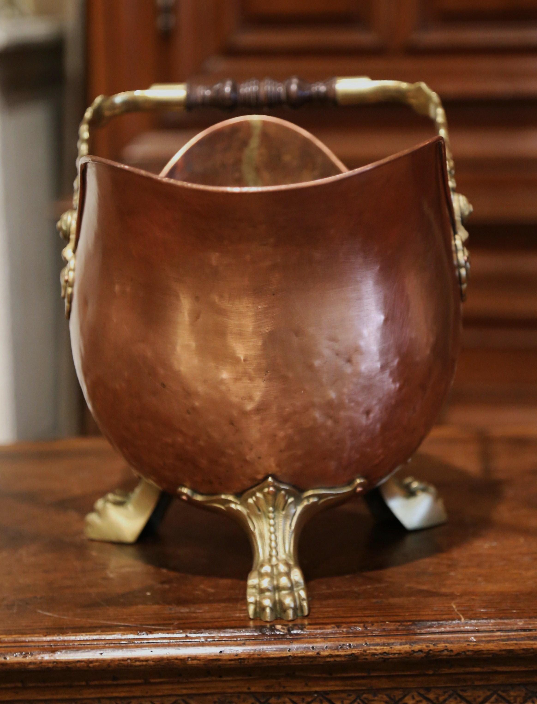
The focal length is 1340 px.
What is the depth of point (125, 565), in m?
1.09
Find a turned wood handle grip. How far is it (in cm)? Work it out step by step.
Location: (259, 93)
Endpoints: (186, 96), (334, 91)
Span in the image = √((334 - 186)² + (96 - 91)²) = 148 px
Physical span ≈ 12.3 cm
Depth = focal length · physical span / span in the image = 1340 · 12.3 / 148 = 111.4 cm
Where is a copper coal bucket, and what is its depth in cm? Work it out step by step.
Location: (265, 314)
Endpoints: (248, 610), (299, 82)
Span in the image = √((299 - 248)² + (610 - 82)²) = 530 px
Physical span ≈ 39.2 cm
Depth = focal length · physical span / span in the image = 1340 · 39.2 / 530 = 99.1 cm
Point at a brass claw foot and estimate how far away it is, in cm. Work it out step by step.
Location: (274, 538)
Endpoints: (271, 476), (277, 617)
Span in the image = √((277 - 271)² + (617 - 476)²) = 141 px
Physical span ≈ 10.7 cm
Depth = focal length · physical span / span in the image = 1340 · 10.7 / 141 = 101.7 cm
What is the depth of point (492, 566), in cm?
106.9
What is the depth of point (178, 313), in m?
0.97
